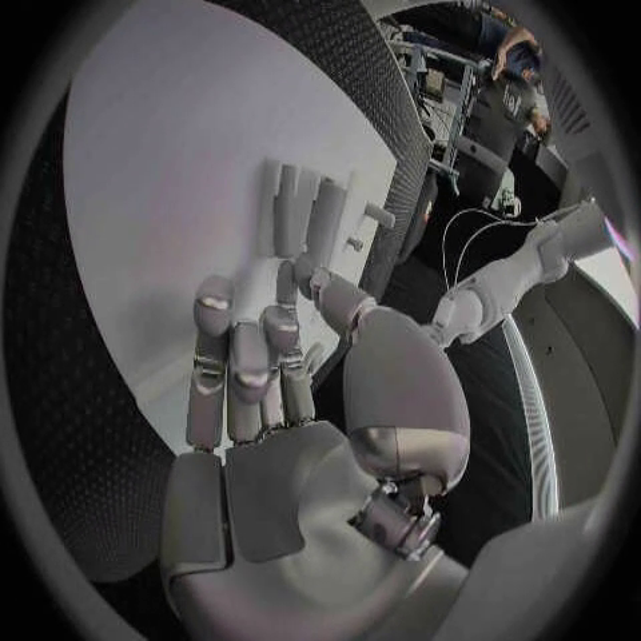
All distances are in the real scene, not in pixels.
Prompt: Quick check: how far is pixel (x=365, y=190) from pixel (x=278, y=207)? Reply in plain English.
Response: Estimated: 5.9 inches.

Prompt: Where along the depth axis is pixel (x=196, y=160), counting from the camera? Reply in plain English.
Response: Close to 2.6 inches.

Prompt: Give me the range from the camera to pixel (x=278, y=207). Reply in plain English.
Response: About 4.6 inches from the camera.

